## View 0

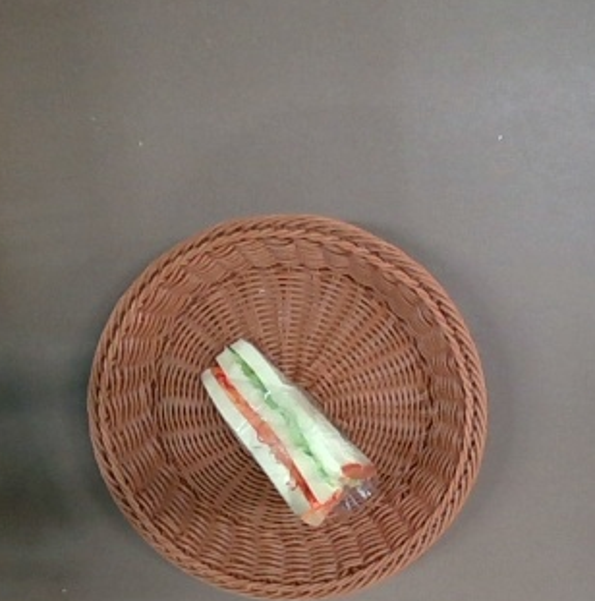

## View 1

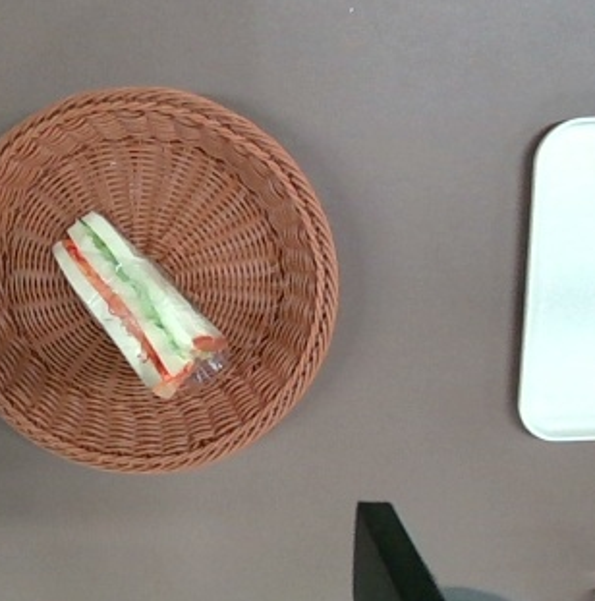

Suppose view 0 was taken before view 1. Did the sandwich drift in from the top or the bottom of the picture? the bottom
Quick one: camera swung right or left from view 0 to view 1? right
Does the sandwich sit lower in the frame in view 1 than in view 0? no
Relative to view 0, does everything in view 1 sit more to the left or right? left
